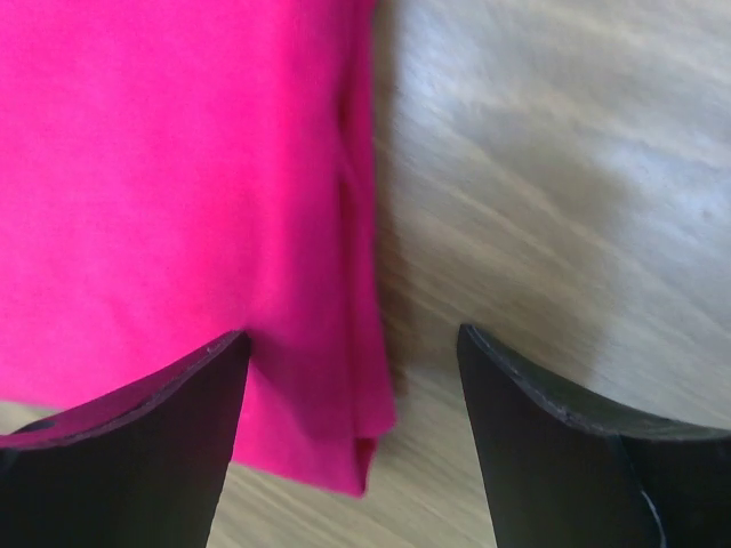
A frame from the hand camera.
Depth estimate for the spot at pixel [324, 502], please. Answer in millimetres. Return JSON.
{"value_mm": 197}

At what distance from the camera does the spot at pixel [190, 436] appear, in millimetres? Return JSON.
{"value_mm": 101}

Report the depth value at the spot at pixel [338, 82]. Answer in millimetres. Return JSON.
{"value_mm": 121}

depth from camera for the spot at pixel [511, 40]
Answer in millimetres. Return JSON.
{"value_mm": 119}

